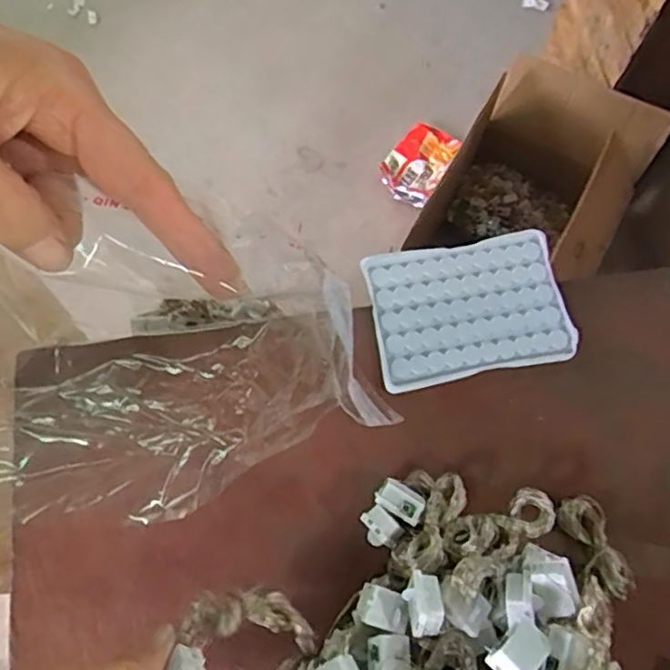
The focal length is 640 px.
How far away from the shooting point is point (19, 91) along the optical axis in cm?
20.2

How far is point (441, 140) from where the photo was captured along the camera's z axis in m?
1.304

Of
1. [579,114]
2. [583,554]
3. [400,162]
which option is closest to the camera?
[583,554]

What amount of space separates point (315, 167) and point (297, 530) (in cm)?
104.8

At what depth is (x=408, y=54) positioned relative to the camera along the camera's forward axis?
4.815ft

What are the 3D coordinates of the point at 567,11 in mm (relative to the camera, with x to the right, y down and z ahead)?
(399, -555, 1102)

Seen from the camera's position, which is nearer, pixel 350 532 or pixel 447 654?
pixel 447 654

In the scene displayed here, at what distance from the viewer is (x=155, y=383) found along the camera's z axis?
39.4cm

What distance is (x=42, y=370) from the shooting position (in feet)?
1.328

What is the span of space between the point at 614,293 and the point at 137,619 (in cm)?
36.1

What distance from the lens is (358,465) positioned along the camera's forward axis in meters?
0.399

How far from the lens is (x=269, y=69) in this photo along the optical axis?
1.523 m

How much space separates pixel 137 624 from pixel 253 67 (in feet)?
4.649

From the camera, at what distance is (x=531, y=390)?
0.410 meters

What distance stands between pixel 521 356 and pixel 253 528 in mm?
199

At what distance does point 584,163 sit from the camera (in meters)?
1.042

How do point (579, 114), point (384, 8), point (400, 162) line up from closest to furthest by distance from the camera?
point (579, 114)
point (400, 162)
point (384, 8)

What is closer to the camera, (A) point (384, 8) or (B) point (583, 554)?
(B) point (583, 554)

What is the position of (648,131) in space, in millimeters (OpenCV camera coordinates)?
(481, -312, 985)

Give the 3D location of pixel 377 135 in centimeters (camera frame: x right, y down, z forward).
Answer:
(9.5, -44.9, 144.5)

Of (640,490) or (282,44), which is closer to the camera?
(640,490)

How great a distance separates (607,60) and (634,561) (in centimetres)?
89.6

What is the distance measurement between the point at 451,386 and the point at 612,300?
0.128 meters
